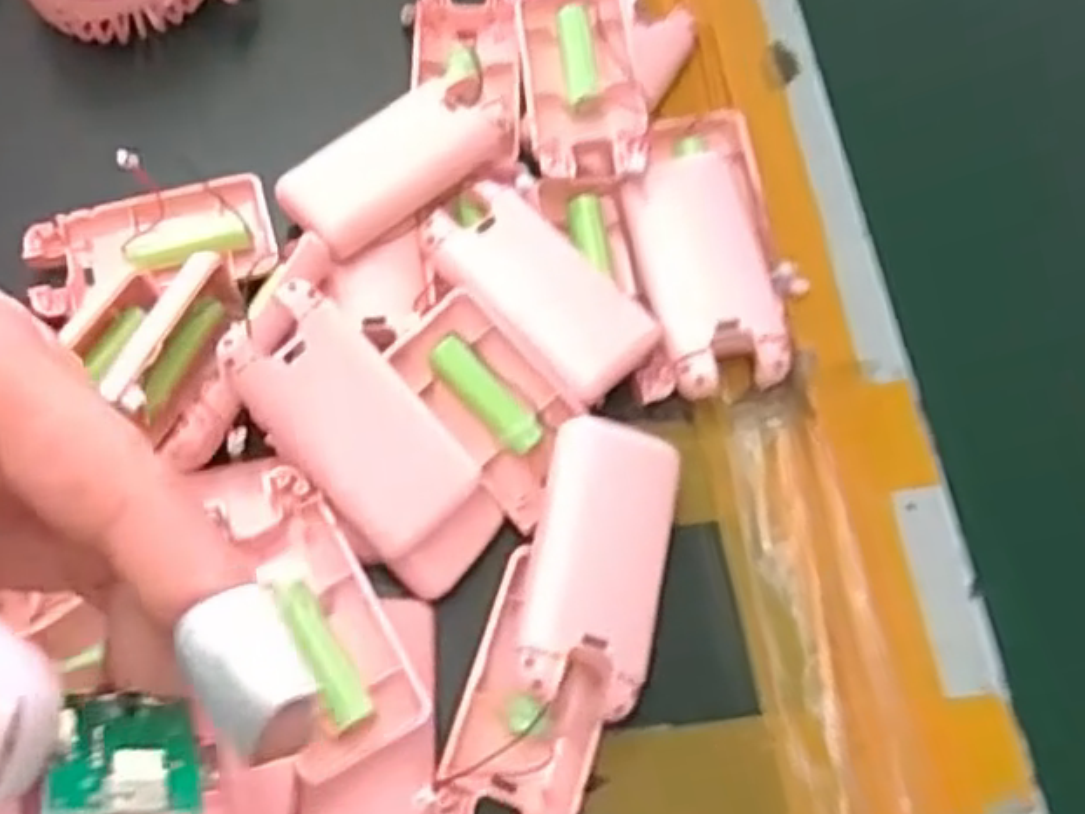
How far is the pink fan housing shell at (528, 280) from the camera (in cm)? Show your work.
Opposite edges: (450, 205), (627, 377)
True size ≈ 9.3 cm
Apparent size = √((627 − 450)² + (377 − 205)²) = 247 px
Focal length ≈ 1080 px
Distance from the camera = focal length × true size / apparent size = 1080 × 9.3 / 247 = 40.7 cm
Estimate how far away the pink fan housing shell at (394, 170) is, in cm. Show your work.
Opposite edges: (298, 228), (499, 105)
True size ≈ 9.2 cm
Apparent size = √((499 − 298)² + (228 − 105)²) = 236 px
Distance from the camera = focal length × true size / apparent size = 1080 × 9.2 / 236 = 42.1 cm
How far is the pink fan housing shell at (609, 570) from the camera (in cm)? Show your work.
Opposite edges: (653, 434), (605, 719)
True size ≈ 9.8 cm
Apparent size = √((653 − 605)² + (719 − 434)²) = 289 px
Distance from the camera = focal length × true size / apparent size = 1080 × 9.8 / 289 = 36.6 cm
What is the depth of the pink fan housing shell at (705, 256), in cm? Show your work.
Opposite edges: (682, 119), (711, 398)
True size ≈ 10.8 cm
Apparent size = √((711 − 682)² + (398 − 119)²) = 281 px
Distance from the camera = focal length × true size / apparent size = 1080 × 10.8 / 281 = 41.5 cm
